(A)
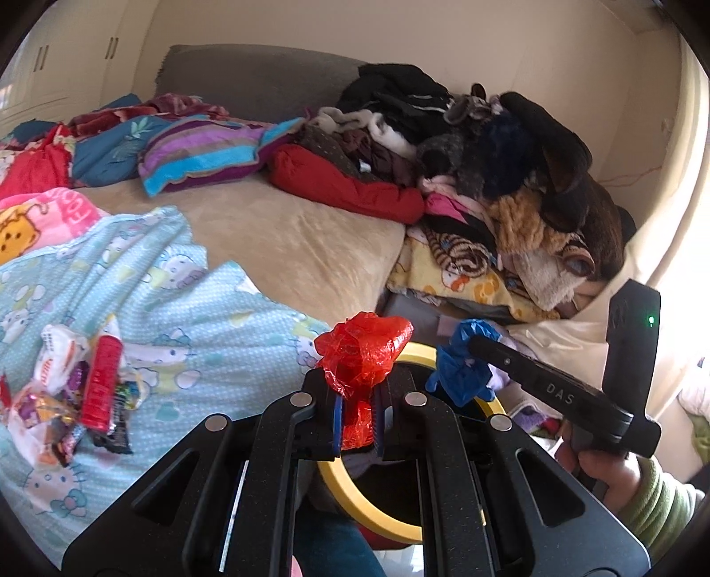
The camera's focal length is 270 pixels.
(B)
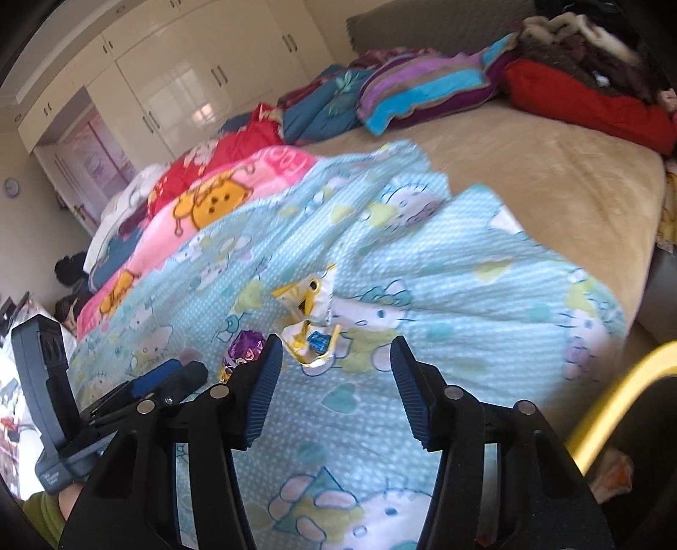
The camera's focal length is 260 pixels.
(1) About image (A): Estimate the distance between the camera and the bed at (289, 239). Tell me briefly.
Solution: Somewhere near 56 cm.
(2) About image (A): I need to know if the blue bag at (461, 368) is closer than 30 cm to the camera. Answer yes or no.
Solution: Yes.
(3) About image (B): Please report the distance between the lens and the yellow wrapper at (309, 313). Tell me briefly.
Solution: 22 cm or so.
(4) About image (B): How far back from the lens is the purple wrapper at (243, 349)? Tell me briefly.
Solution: Around 21 cm.
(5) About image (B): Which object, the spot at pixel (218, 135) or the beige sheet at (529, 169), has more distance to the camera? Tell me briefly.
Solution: The spot at pixel (218, 135) is further away.
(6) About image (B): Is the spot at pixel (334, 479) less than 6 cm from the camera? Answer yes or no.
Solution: No.
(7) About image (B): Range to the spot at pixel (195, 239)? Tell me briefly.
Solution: The camera is 51 cm from the spot at pixel (195, 239).
